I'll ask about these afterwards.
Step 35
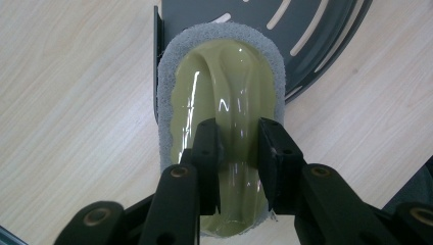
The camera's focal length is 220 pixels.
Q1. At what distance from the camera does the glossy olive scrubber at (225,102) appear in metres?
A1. 0.097 m.

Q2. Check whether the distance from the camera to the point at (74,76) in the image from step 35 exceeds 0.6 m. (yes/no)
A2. No.

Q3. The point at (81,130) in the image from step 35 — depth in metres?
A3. 0.245 m.

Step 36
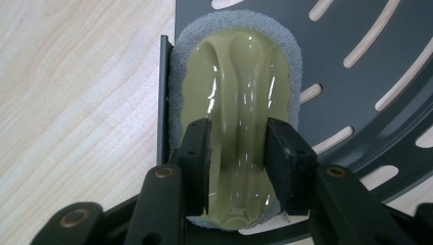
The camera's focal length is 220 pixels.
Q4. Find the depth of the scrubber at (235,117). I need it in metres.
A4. 0.095 m.

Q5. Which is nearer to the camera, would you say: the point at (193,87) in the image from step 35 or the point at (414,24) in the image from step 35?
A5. The point at (193,87) in the image from step 35.

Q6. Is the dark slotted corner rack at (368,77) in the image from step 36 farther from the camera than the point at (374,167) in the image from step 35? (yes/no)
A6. No.

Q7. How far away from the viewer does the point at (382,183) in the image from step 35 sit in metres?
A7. 0.280 m.

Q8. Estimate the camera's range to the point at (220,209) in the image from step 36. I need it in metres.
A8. 0.104 m.

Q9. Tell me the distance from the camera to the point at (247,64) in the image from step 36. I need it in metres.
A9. 0.094 m.

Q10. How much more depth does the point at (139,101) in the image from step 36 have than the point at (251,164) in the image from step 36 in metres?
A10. 0.055 m.

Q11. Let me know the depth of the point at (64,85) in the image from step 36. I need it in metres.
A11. 0.149 m.

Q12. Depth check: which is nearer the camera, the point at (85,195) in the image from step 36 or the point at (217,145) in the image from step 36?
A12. The point at (217,145) in the image from step 36.

